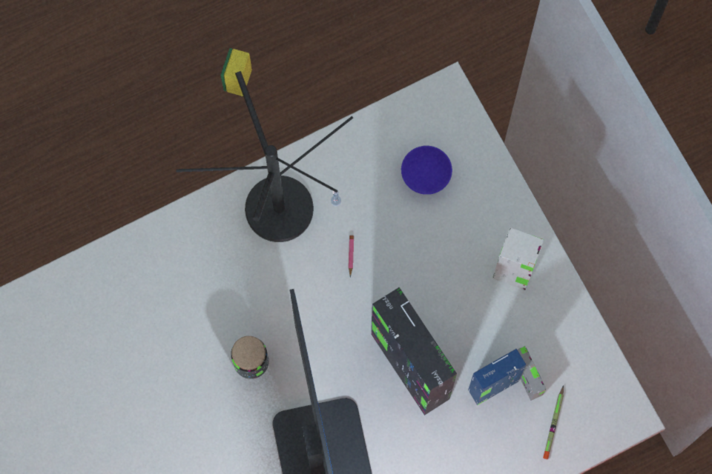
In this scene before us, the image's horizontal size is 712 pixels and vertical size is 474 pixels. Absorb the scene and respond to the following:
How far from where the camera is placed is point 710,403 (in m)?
4.021

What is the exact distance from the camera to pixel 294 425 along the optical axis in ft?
11.985

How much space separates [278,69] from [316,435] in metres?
1.673

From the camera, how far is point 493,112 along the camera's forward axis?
4816 mm

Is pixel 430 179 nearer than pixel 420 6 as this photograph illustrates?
Yes

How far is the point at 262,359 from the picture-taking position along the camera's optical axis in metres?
3.596

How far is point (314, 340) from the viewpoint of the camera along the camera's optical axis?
3707 millimetres

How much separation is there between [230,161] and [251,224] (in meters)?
1.048

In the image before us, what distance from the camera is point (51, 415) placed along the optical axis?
12.035ft

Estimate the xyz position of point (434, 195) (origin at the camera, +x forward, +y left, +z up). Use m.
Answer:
(3.783, -0.158, 0.083)

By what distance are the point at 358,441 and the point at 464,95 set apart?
0.746m

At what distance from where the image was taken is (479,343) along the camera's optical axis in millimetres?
3705

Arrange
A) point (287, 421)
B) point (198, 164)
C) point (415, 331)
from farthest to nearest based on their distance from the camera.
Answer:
point (198, 164) → point (287, 421) → point (415, 331)

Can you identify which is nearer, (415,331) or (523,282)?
(415,331)

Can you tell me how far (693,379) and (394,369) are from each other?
0.760 meters

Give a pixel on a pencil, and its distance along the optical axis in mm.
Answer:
(351,254), 3742 mm

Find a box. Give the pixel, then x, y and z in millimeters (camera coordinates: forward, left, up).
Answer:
(531, 376), at (3616, -338, -269)

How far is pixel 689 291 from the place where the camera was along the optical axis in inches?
148.41

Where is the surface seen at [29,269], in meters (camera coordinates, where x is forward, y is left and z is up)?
(4.709, 0.820, -0.081)
